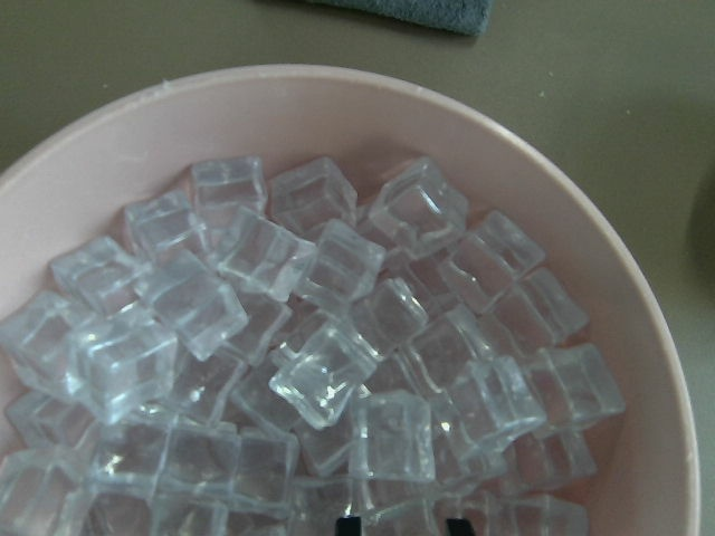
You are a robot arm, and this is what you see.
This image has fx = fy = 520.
- i need the depth for the ice at (x=311, y=194)
No need to be exact.
- The camera is 18 centimetres from the ice at (x=311, y=194).
- Would the ice at (x=311, y=194) make it through a 5 centimetres-wide passage?
- Yes.
